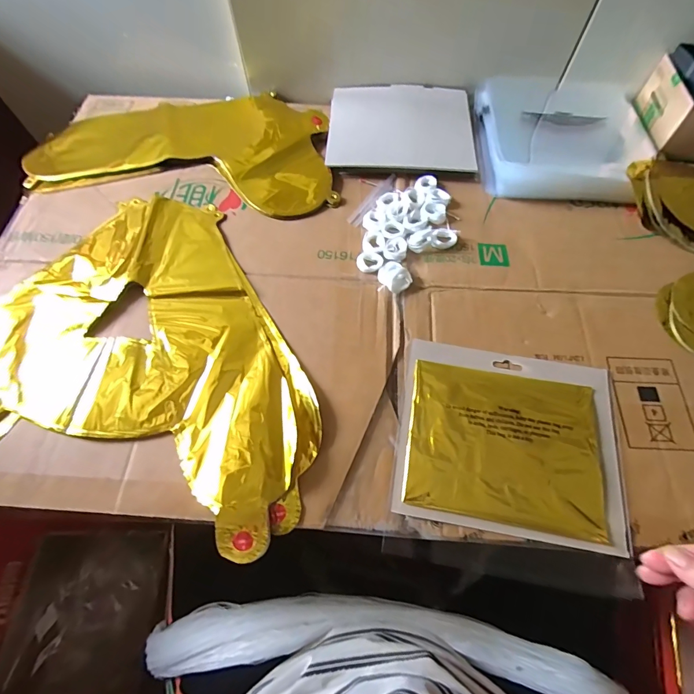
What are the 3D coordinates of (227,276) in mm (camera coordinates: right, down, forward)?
(-133, -79, 422)

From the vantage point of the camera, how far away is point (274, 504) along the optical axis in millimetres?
320

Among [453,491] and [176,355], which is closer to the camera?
[453,491]

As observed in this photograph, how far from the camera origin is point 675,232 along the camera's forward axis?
0.44 m

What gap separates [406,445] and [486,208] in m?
0.32

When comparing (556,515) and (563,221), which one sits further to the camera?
(563,221)

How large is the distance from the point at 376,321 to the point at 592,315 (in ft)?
0.75

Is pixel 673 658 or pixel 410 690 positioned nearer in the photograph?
pixel 410 690

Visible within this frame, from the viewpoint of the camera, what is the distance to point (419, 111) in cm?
53.6

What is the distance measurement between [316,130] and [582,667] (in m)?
0.73

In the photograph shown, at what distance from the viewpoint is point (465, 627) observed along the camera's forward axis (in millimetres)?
440

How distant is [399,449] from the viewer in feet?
1.12

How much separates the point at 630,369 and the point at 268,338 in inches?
14.33

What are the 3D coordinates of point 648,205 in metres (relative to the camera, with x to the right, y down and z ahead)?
(0.358, -0.168, 0.445)

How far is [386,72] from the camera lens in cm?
63.2

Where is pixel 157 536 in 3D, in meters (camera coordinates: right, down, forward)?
(-0.351, 0.350, 0.705)

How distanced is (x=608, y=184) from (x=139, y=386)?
22.39 inches

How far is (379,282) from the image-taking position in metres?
0.42

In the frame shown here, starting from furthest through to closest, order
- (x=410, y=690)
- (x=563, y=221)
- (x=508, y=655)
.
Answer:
(x=563, y=221) → (x=508, y=655) → (x=410, y=690)

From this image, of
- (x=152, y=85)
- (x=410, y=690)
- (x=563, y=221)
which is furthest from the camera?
(x=152, y=85)

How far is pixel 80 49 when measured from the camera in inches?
35.39

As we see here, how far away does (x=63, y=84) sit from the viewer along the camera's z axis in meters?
0.90

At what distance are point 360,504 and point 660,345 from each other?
0.34 metres
